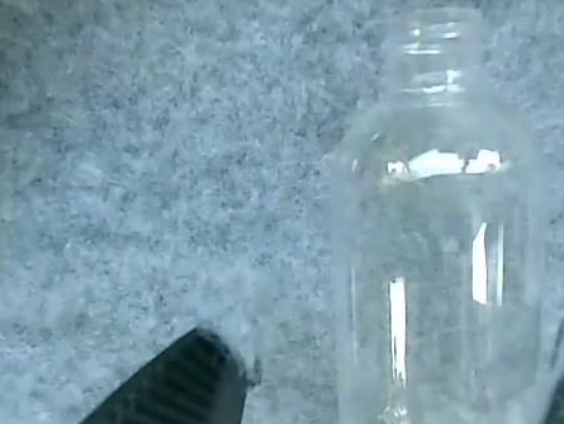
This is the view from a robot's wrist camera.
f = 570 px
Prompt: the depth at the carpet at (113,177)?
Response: 14.3 centimeters

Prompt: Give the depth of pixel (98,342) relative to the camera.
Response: 15.2 centimeters

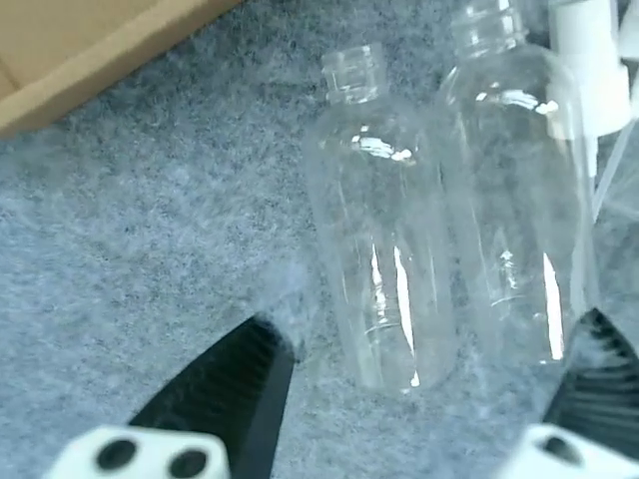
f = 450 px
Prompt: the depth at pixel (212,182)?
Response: 17.3 centimeters

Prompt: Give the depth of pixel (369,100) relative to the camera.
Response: 16.1 centimeters

